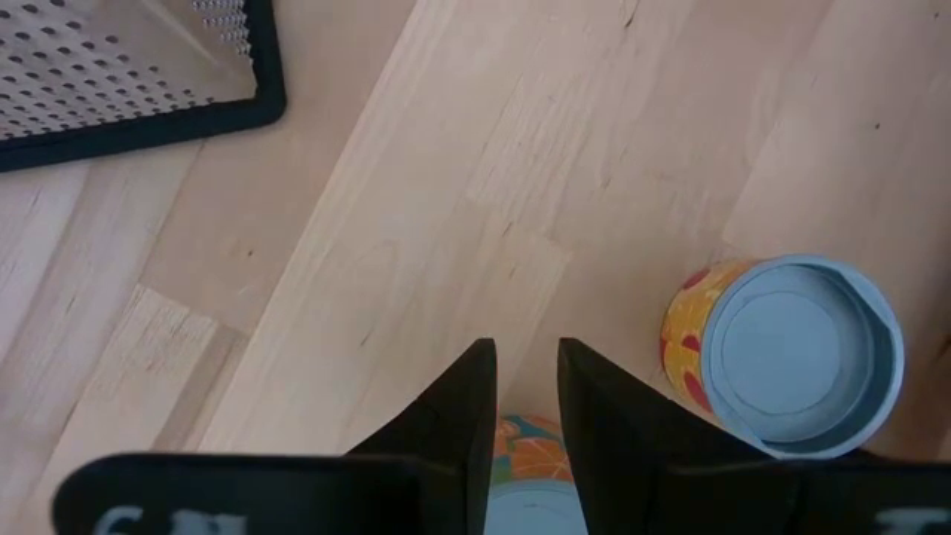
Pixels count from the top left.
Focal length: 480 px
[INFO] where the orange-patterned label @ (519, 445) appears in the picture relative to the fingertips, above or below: Below.
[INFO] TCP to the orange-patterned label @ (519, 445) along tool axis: 2.7 cm.
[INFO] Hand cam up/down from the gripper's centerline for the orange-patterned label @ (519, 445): Down.
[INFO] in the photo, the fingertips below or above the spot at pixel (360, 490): Above.
